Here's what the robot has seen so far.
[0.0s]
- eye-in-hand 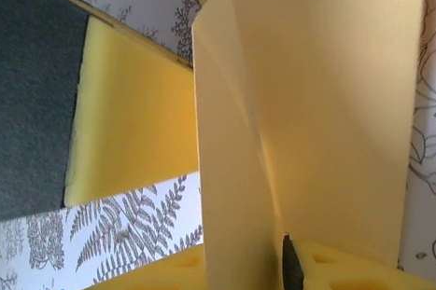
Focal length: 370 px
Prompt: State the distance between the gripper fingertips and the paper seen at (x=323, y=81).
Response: Distance from the fingertips to the paper seen at (x=323, y=81): 1.9 inches.

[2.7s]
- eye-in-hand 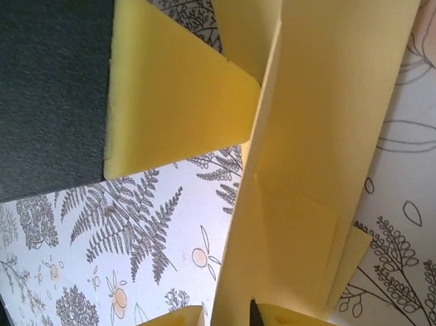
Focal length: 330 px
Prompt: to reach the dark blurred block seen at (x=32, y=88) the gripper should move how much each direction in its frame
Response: My fingers reach the dark blurred block seen at (x=32, y=88) once I move 1.4 inches to the left, 2.6 inches up and 0.4 inches back.

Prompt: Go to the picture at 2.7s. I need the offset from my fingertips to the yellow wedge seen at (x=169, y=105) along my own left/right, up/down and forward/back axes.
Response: Using the gripper's own axes, the move from the fingertips to the yellow wedge seen at (x=169, y=105) is 0.5 inches to the left, 2.4 inches up and 0.1 inches back.

